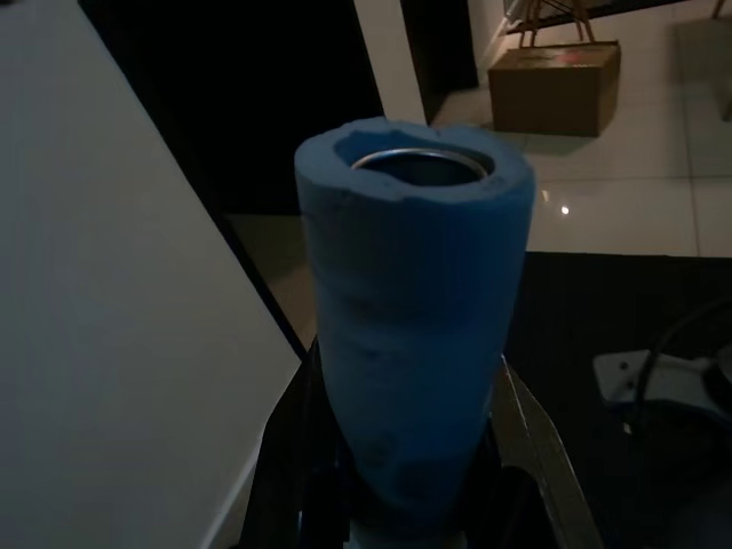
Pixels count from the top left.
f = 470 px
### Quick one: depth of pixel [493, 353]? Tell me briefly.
By my estimate, pixel [493, 353] is 6.0 centimeters from the camera.

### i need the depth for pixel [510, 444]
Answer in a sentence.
Seen from the camera, pixel [510, 444] lies at a depth of 6.6 centimeters.

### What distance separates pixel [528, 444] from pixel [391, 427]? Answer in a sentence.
The real-world distance between pixel [528, 444] and pixel [391, 427] is approximately 2.1 centimeters.

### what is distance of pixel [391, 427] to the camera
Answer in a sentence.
The distance between the camera and pixel [391, 427] comes out to 6.1 centimeters.

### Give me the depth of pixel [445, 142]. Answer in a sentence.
From where the picture was taken, pixel [445, 142] is about 6.9 centimeters away.

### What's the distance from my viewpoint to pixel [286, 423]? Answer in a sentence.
The distance between the camera and pixel [286, 423] comes out to 6.7 centimeters.

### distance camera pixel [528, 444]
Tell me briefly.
The depth of pixel [528, 444] is 6.6 centimeters.

